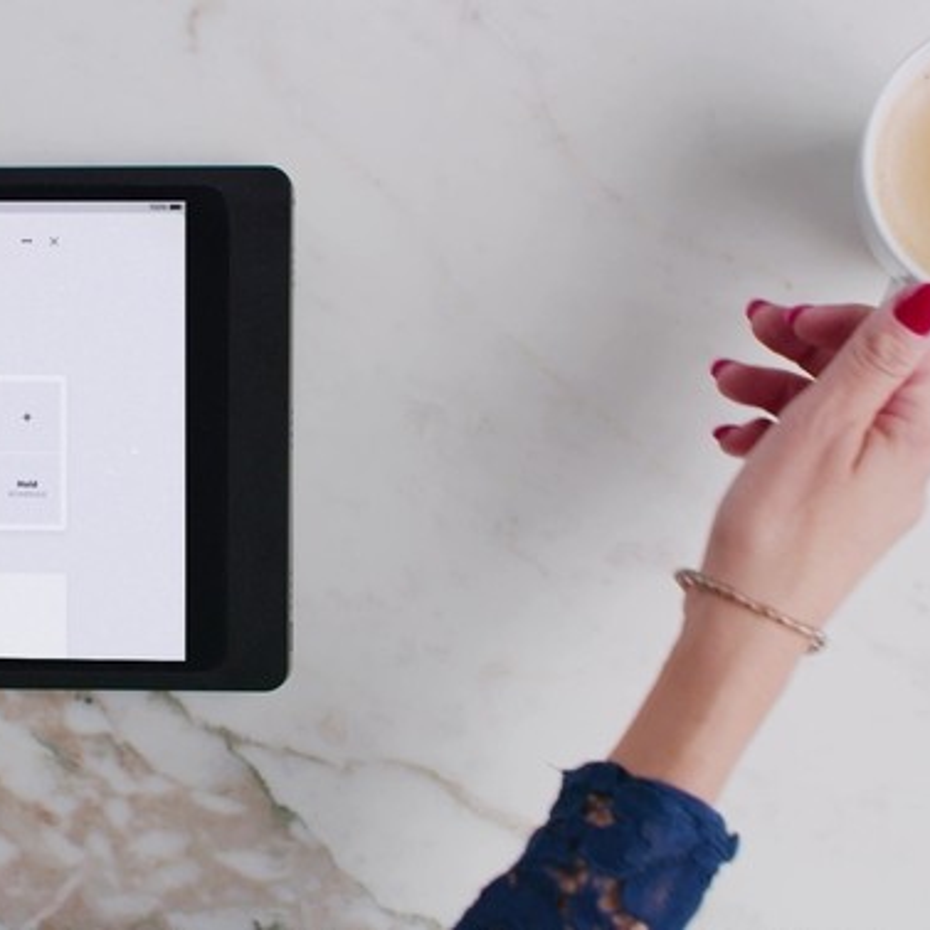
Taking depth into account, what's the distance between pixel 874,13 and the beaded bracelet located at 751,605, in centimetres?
23.8
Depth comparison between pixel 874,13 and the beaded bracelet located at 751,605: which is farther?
pixel 874,13
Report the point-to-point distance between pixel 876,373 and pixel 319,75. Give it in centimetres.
23.8
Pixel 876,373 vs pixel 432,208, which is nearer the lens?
pixel 876,373
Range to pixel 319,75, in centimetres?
57.8
